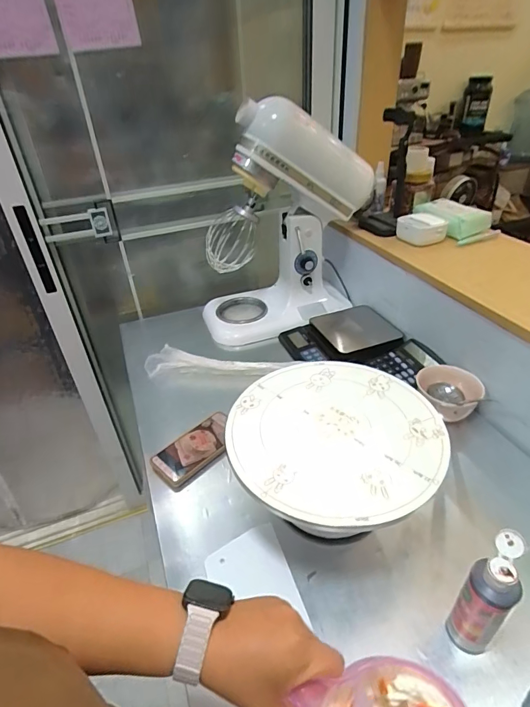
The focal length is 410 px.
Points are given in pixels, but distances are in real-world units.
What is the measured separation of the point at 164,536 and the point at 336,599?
25.6cm

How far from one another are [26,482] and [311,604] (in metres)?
1.373

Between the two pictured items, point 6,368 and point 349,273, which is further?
point 6,368

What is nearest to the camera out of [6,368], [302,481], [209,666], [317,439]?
[209,666]

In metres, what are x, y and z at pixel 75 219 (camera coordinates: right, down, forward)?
(-0.461, -0.326, 0.984)

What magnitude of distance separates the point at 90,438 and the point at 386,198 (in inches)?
50.07

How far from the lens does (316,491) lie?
472mm

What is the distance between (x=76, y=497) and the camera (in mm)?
1555

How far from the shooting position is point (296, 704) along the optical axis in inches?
12.36

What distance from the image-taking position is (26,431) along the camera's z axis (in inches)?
56.79

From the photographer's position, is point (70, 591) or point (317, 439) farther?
point (317, 439)

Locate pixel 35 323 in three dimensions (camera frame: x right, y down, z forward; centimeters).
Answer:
(-65.5, -8.6, 115.6)

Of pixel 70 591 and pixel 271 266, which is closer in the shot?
pixel 70 591

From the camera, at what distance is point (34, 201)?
1.006 metres

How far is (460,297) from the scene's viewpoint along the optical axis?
0.737 m

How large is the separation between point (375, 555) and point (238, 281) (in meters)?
0.974

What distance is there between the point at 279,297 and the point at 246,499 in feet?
2.011

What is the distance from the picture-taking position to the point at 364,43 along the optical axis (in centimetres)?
88.2

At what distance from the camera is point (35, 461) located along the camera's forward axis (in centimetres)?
148.9

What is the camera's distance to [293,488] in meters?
0.479

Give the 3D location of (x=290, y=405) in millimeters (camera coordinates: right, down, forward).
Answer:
(37, 75, 590)

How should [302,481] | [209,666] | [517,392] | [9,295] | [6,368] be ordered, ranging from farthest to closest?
[6,368]
[9,295]
[517,392]
[302,481]
[209,666]

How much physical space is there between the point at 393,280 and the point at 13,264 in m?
1.044
